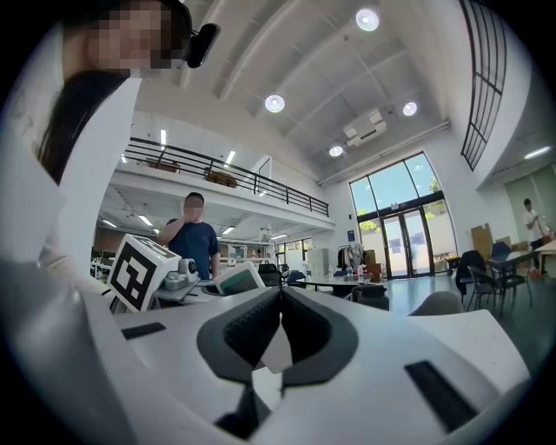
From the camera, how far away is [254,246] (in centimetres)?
341.1

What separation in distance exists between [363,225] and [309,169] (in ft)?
10.580

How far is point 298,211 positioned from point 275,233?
1.861 m

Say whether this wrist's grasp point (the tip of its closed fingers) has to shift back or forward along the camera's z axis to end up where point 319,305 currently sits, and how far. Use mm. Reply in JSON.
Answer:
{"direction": "back", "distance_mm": 35}

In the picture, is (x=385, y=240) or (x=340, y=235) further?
(x=340, y=235)

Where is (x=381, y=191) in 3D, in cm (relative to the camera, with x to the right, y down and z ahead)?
(371.7, -112.9, 406.0)

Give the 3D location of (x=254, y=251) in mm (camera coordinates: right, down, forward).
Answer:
(-692, 769, 3360)

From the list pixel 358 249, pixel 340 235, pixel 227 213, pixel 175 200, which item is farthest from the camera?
pixel 340 235

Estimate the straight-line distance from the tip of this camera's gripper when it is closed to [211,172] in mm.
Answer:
3655

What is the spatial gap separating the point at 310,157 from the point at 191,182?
191.00 inches

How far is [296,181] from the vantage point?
16.273 ft

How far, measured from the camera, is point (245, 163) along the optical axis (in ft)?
15.075

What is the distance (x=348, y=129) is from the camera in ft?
11.838

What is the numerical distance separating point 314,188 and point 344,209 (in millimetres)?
1601

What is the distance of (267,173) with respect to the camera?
14.475 feet

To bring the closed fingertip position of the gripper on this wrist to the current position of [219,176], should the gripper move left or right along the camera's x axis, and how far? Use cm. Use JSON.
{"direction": "left", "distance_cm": 159.1}

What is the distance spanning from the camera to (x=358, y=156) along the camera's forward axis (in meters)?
4.425

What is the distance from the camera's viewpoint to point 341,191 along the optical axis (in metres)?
5.323

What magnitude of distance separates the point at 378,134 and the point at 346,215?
3.297 metres

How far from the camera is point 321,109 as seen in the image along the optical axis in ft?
11.010

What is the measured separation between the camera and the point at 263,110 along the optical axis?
3.514 metres

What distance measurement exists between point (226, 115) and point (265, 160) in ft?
6.648

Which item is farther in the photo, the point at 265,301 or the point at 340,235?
the point at 340,235

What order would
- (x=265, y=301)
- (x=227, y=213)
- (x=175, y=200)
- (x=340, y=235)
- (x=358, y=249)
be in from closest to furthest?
(x=265, y=301) → (x=175, y=200) → (x=227, y=213) → (x=358, y=249) → (x=340, y=235)

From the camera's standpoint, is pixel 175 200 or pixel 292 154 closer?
pixel 175 200

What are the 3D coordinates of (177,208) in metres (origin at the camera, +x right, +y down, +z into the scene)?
(-2.595, -0.359, 2.812)

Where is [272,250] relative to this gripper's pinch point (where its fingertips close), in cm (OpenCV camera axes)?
(-21.6, 72.8, 344.1)
